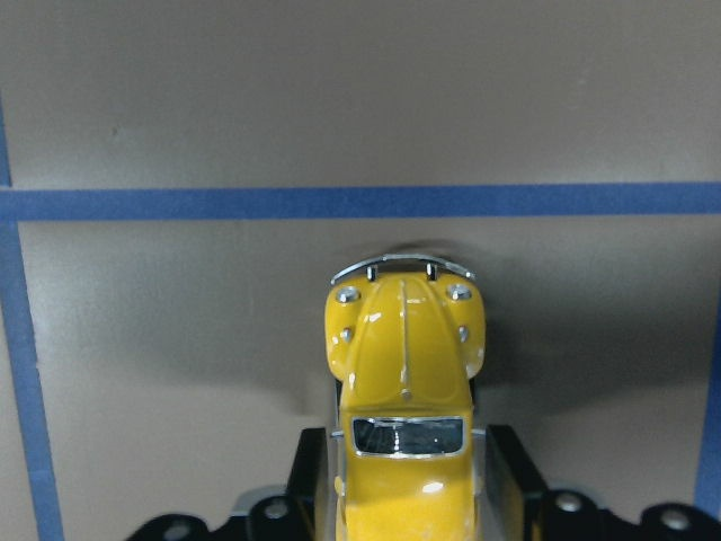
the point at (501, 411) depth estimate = 18.2 cm
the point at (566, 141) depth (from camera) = 16.3 cm
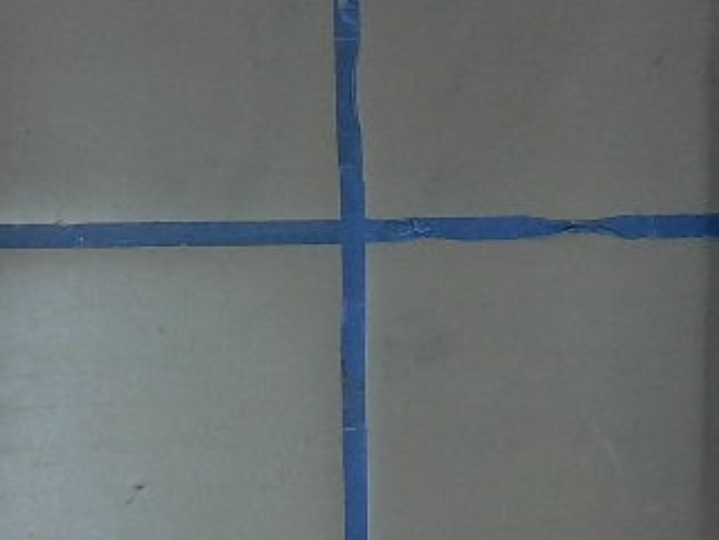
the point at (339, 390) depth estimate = 44.3 cm
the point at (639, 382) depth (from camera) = 44.0 cm
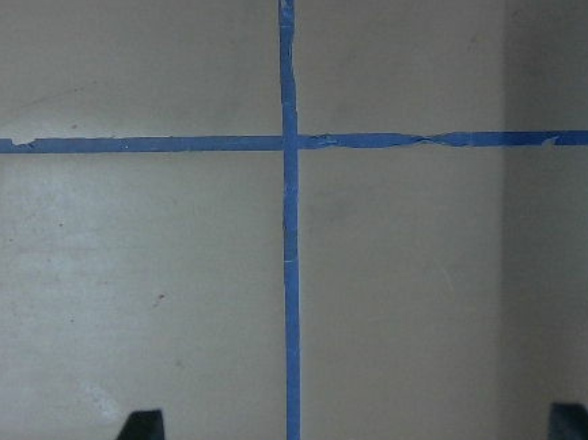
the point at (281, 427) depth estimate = 48.0 cm
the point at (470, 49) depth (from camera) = 41.7 cm
